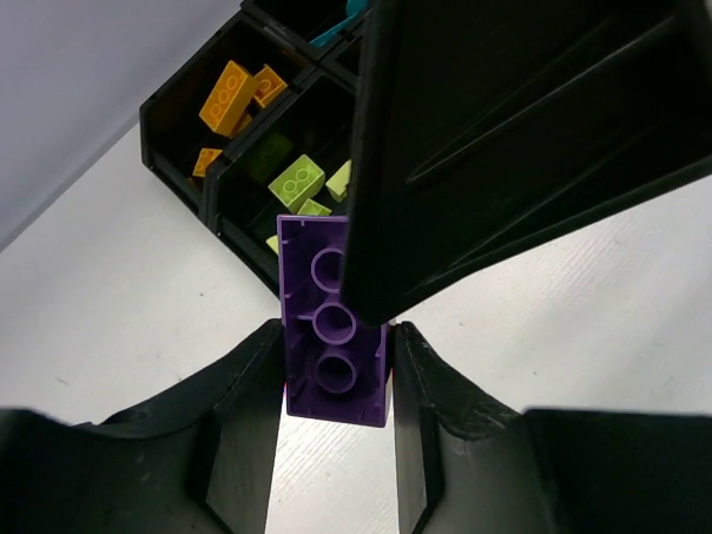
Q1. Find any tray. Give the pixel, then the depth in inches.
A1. (x=176, y=156), 19.5 inches

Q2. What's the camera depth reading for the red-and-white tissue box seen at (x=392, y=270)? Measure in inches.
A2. no red-and-white tissue box in view

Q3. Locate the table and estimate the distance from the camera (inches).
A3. (x=122, y=296), 18.5 inches

